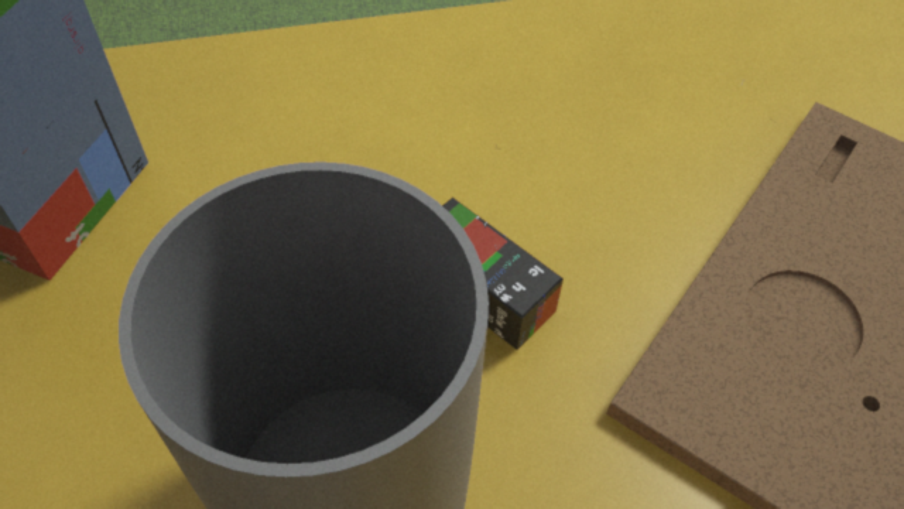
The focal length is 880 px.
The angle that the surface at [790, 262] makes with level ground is 0°.
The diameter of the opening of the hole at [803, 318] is 2 inches.
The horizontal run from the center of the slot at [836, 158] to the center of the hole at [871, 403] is 5 inches.
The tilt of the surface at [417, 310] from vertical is 0°.
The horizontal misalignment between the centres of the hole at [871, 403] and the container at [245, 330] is 8 inches.
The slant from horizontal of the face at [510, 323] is 90°.
